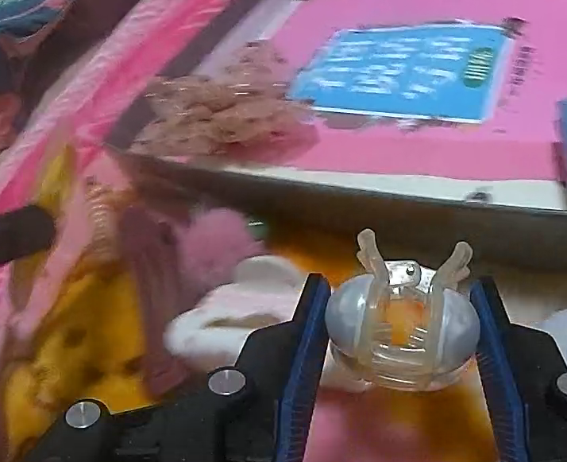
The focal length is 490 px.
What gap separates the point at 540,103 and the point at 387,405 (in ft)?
0.514

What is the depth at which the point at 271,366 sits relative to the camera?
0.299ft

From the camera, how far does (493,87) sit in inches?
8.74

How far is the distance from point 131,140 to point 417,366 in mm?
244

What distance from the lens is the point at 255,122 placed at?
0.249 m

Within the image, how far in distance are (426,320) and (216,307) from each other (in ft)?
0.339

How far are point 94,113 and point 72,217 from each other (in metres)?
0.135

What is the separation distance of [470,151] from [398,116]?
0.157ft

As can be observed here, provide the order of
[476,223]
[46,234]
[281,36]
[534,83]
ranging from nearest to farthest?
[476,223], [46,234], [534,83], [281,36]

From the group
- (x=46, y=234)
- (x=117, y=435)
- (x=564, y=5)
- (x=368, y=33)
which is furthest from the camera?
(x=368, y=33)

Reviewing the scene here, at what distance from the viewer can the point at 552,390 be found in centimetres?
7.2

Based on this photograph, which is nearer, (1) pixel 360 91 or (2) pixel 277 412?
(2) pixel 277 412

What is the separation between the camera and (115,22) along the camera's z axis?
614mm

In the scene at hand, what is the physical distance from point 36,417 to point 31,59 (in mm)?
480

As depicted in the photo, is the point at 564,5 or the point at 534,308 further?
the point at 564,5

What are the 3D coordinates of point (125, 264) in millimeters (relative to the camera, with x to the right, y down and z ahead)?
(-85, 19, 249)

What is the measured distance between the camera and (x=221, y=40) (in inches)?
13.23

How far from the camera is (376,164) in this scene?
22.7cm

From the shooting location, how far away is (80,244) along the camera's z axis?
0.963ft

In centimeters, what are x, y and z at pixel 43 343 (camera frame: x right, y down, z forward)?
(-14.0, 6.6, 25.1)

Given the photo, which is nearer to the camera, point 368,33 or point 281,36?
point 368,33

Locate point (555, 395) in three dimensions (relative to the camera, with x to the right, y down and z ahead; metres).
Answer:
(0.044, 0.029, 0.070)

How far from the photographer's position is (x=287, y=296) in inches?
6.84
